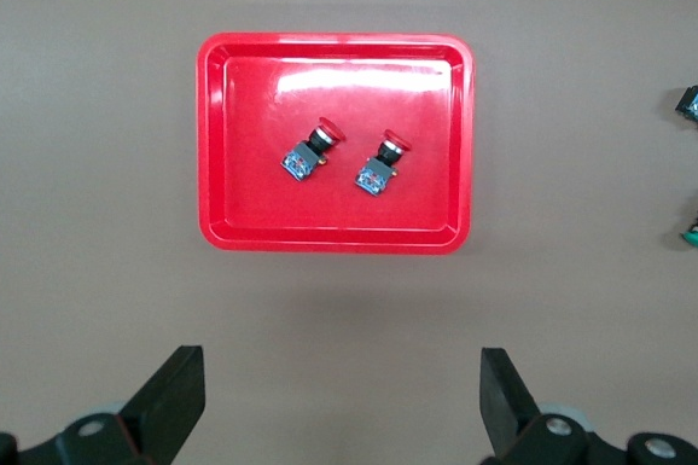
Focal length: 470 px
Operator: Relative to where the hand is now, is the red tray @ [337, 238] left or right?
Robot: Left.
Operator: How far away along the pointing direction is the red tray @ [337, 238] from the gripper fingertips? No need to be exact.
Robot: 0.41 metres.
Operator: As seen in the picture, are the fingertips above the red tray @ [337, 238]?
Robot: No.
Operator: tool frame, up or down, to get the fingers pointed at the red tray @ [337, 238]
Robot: Down.
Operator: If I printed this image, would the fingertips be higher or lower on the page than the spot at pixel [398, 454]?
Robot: Higher.
